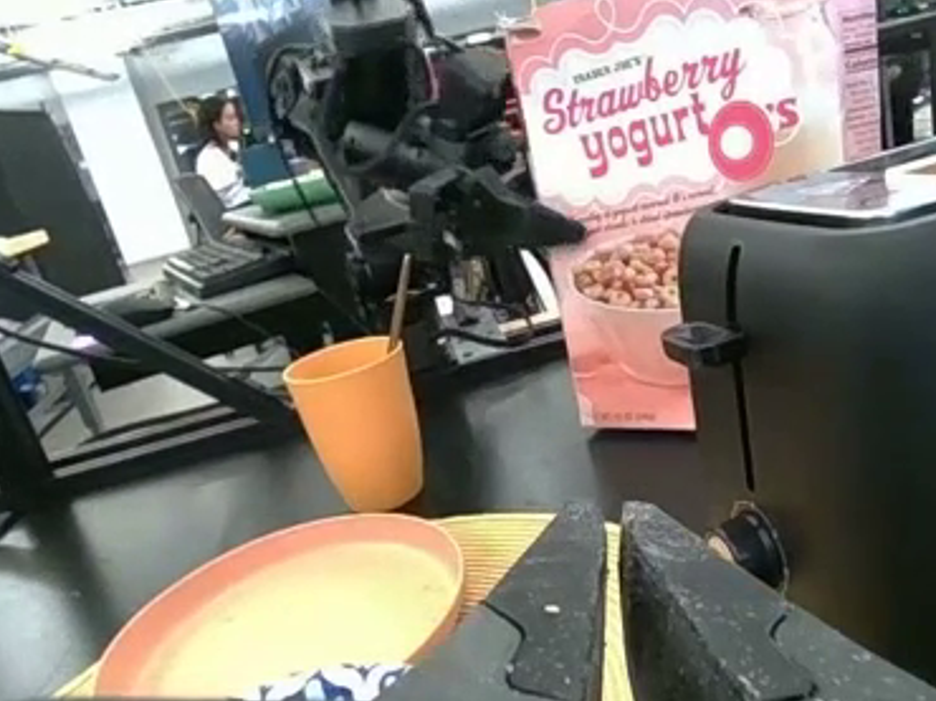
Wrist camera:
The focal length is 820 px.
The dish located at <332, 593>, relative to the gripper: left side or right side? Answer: left
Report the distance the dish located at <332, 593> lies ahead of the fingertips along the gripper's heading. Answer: 12.1 in
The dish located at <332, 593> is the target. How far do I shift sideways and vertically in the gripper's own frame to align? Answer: left: 5.2 in, then down: 8.6 in
